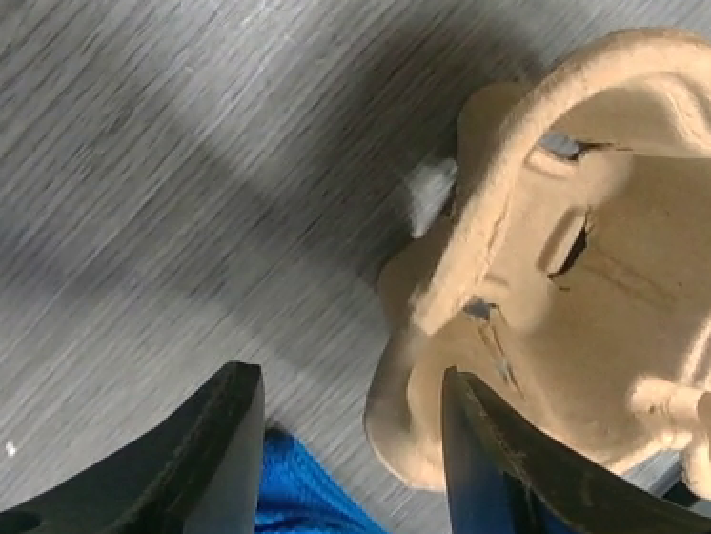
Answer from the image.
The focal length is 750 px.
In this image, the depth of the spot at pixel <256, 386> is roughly 0.13 metres.
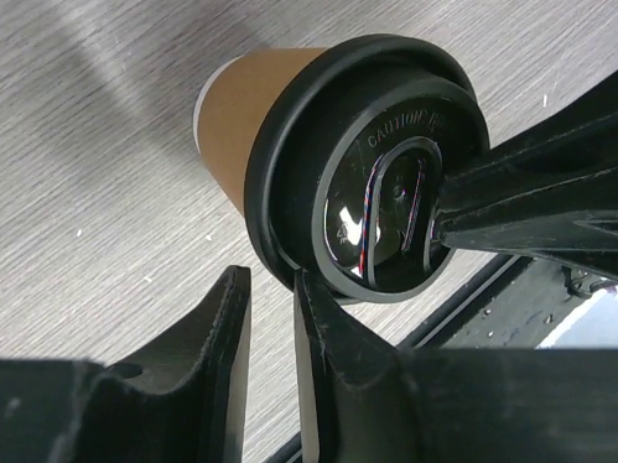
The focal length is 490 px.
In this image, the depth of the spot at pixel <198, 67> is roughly 0.20 metres.
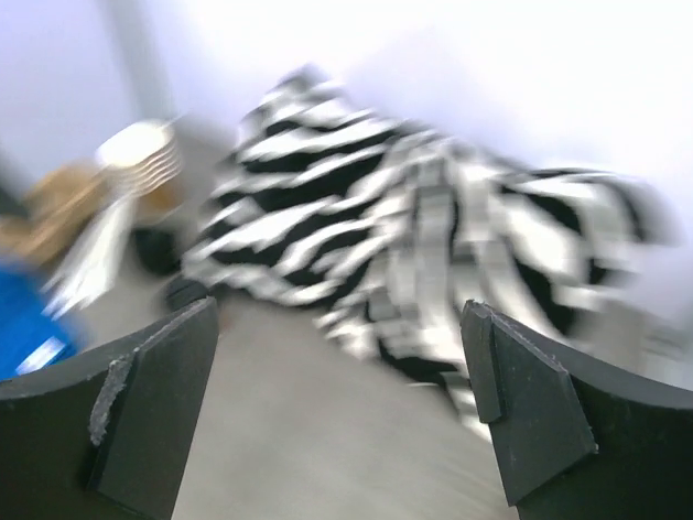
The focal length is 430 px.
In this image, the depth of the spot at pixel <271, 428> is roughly 0.59 metres.
